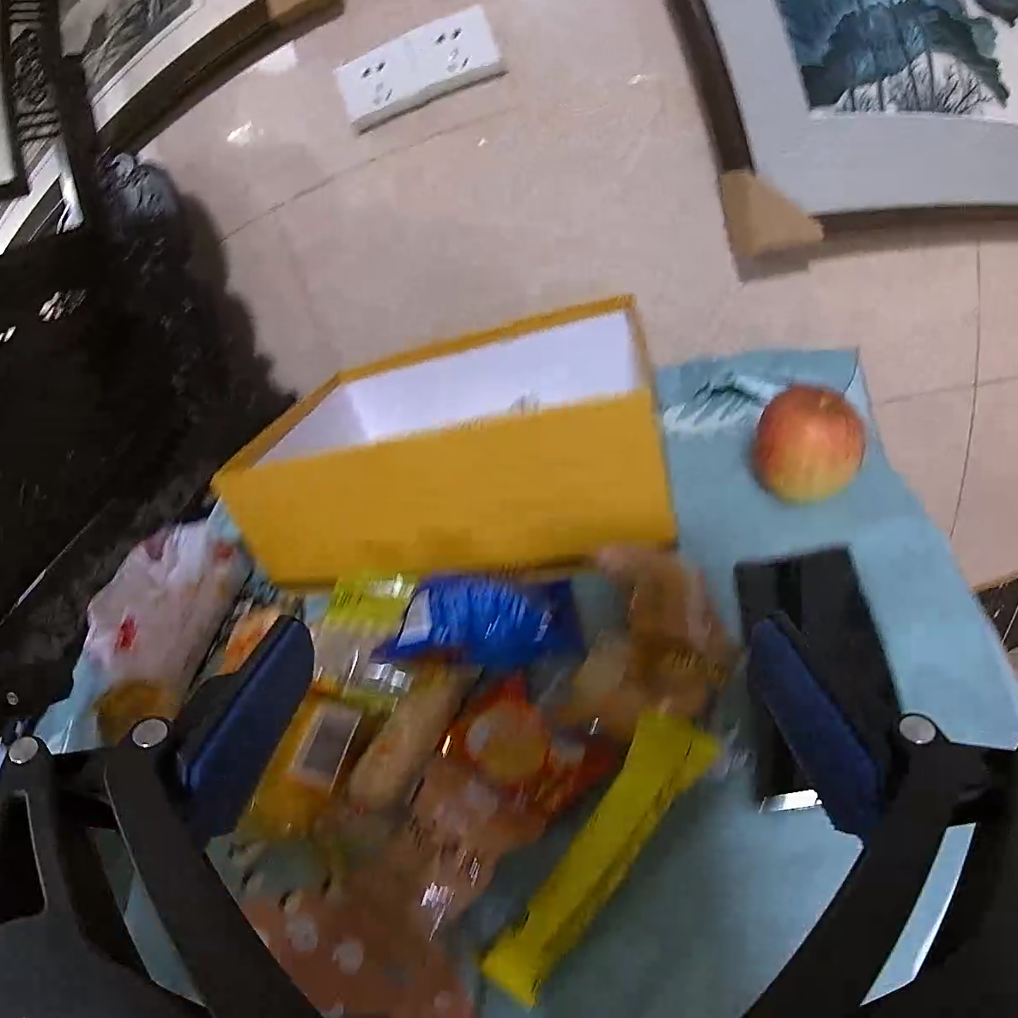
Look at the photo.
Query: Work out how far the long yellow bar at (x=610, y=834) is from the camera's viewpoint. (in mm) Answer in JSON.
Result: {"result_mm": 163}
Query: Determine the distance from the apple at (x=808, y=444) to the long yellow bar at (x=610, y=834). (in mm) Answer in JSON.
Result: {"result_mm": 245}
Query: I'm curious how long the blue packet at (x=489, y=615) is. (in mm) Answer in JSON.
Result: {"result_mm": 96}
